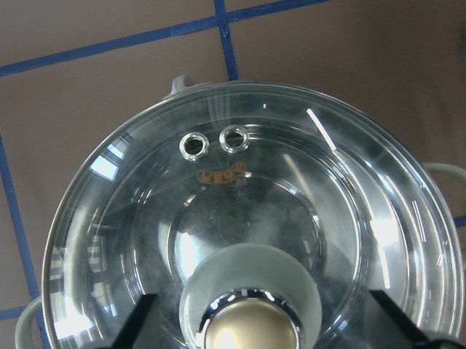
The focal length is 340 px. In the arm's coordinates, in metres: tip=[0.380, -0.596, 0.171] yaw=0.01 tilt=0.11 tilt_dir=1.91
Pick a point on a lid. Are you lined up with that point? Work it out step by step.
Lid: pixel (322, 206)
Going straight down, the gripper lands at: (260, 298)
Error right in the image ~ 0.053 m
Error up in the image ~ 0.033 m
Image right, in the arm's axes = (cos(yaw), sin(yaw)) = (cos(0.01), sin(0.01)) = (1.000, 0.010)
Image up, in the arm's axes = (-sin(yaw), cos(yaw)) = (-0.010, 1.000)
Move = error right * image right + error up * image up = 0.053 * (1.000, 0.010) + 0.033 * (-0.010, 1.000) = (0.053, 0.034) m
Target = tip + move = (0.380, -0.596) + (0.053, 0.034) = (0.433, -0.562) m
Length of the move = sqrt(0.053**2 + 0.034**2) = 0.063 m
Lined up (within 0.02 m)? 0.063 >= 0.02, so no
